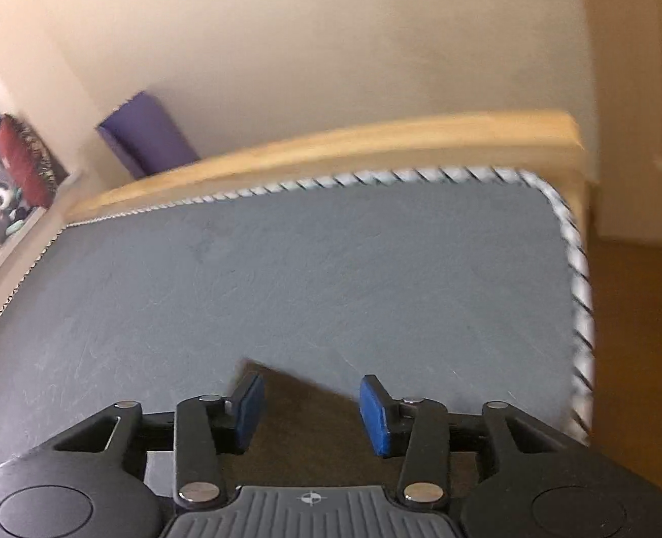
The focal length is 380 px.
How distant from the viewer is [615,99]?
0.528 metres

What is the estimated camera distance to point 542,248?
12.86 inches

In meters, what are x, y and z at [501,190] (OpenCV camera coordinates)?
(0.194, -0.091, 0.398)

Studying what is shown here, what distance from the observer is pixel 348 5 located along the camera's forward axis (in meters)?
0.657

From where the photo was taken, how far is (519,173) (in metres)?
0.400

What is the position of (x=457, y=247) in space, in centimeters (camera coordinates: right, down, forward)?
(12.8, -2.3, 37.2)

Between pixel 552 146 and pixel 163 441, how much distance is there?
444 millimetres

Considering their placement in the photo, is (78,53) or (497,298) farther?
(78,53)

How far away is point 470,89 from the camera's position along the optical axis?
0.699 m

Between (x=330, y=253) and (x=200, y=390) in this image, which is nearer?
(x=200, y=390)

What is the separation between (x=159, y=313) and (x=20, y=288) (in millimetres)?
988

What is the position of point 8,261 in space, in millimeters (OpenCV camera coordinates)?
(-1132, -49, 993)

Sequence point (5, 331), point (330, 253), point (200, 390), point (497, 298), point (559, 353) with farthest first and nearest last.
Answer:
point (5, 331) → point (330, 253) → point (200, 390) → point (497, 298) → point (559, 353)

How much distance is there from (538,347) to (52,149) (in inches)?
60.82

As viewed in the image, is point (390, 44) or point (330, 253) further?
point (390, 44)

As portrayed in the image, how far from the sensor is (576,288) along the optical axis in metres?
0.281

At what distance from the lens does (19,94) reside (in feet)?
3.073

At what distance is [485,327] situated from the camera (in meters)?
0.299

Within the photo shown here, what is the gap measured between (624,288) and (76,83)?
1.872 m

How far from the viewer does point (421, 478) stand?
6.1 cm

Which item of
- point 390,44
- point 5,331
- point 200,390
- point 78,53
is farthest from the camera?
point 78,53

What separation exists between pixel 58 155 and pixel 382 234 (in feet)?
4.390

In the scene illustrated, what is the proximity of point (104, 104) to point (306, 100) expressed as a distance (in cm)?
87.0
